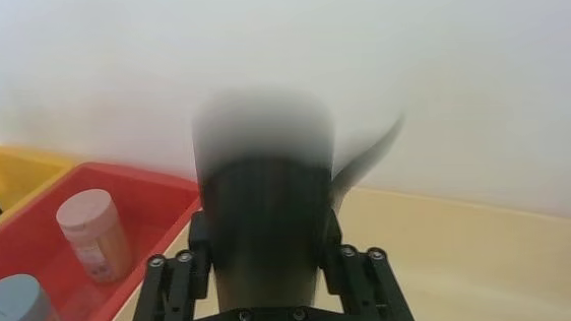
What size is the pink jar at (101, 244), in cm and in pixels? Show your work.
Physical size ≈ 9.0 cm
Endpoints: (76, 194), (118, 278)
Size in the image = √((118 - 76)² + (278 - 194)²) = 94 px
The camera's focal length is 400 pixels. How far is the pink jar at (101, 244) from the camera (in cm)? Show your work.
Distance = focal length · physical size / size in the image = 400 · 9.0 / 94 = 38.3 cm
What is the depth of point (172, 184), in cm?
39.7
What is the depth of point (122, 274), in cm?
38.5
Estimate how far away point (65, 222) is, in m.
0.347
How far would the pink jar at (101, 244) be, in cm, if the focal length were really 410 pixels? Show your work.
Distance = focal length · physical size / size in the image = 410 · 9.0 / 94 = 39.3 cm
